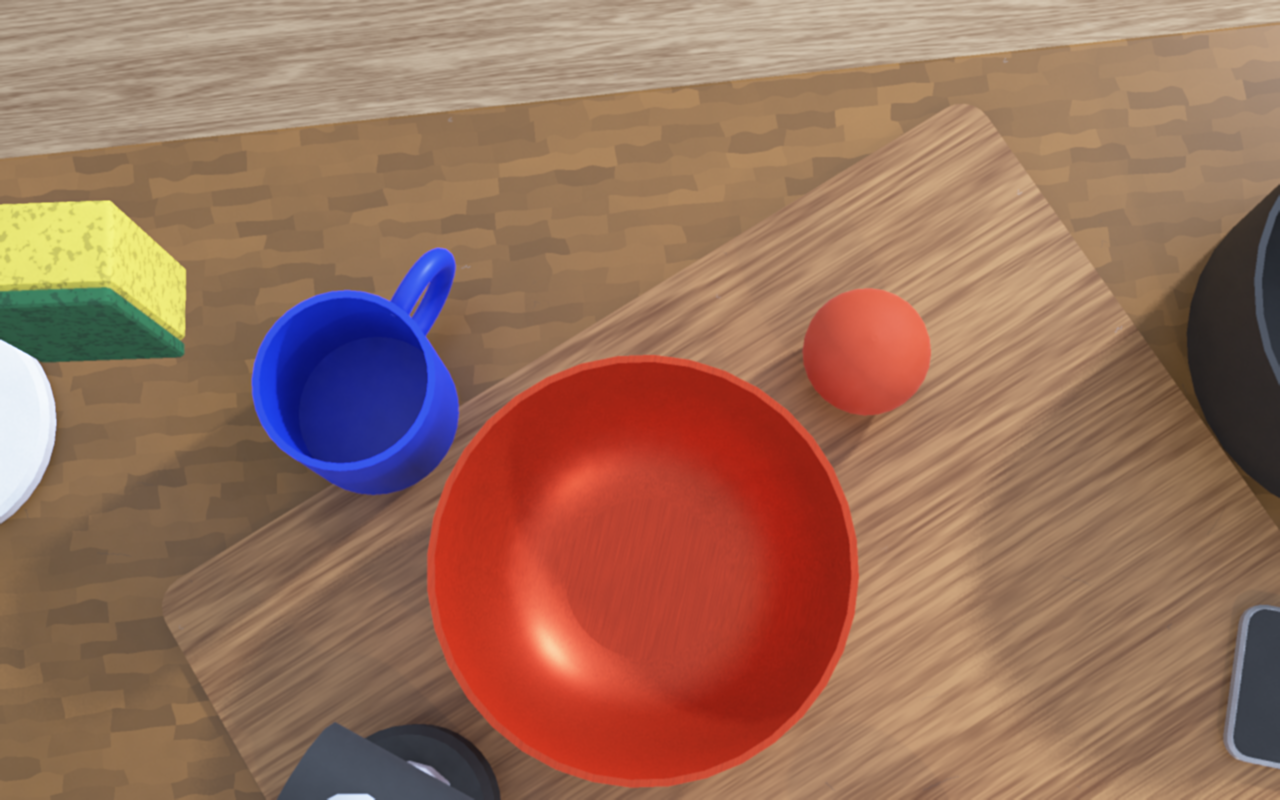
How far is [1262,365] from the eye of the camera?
2.173ft

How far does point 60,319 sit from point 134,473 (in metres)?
0.203

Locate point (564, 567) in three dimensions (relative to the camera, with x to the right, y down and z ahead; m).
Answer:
(-0.034, 0.076, 0.731)

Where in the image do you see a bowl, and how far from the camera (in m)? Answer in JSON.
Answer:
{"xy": [642, 571], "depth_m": 0.730}

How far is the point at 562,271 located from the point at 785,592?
184 mm

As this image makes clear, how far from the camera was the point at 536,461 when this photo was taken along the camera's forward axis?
0.717 meters

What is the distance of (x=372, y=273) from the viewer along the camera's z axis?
30.10 inches

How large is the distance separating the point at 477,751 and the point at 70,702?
0.188 meters

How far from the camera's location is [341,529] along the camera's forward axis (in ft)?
2.427

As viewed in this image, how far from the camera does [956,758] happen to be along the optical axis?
717mm

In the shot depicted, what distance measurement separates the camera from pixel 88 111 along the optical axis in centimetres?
170.9

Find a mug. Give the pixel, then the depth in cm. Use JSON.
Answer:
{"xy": [362, 383], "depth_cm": 74.8}

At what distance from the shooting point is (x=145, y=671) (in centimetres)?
73.2

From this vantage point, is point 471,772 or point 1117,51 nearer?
point 471,772

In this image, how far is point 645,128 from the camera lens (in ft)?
2.546

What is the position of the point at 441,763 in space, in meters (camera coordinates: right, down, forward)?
(-0.084, 0.154, 0.686)

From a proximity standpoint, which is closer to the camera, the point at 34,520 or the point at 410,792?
the point at 410,792

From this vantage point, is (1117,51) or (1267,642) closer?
(1267,642)

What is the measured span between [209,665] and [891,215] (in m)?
0.377
